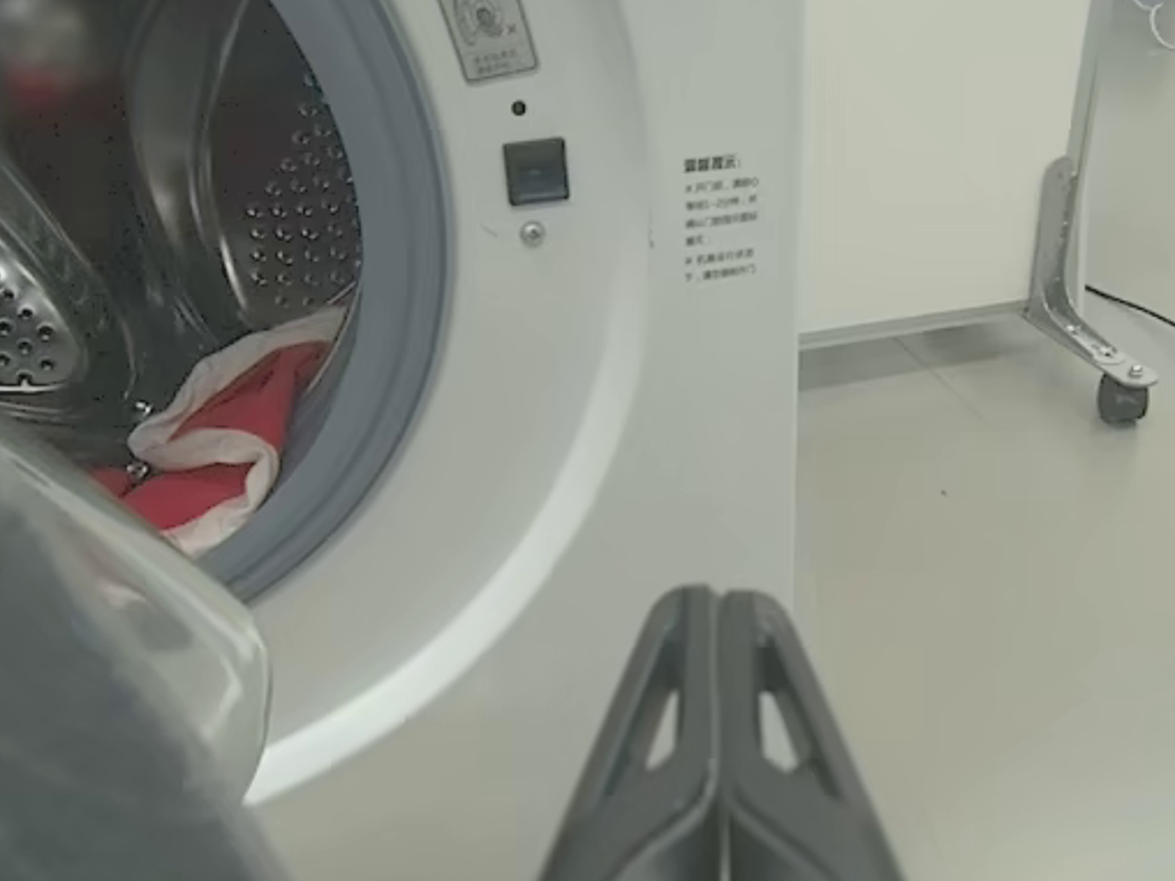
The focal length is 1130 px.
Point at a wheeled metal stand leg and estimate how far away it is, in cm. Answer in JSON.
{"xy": [1055, 313], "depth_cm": 116.7}
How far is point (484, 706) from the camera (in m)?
0.440
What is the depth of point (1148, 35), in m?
2.383
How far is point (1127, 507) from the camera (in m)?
0.974
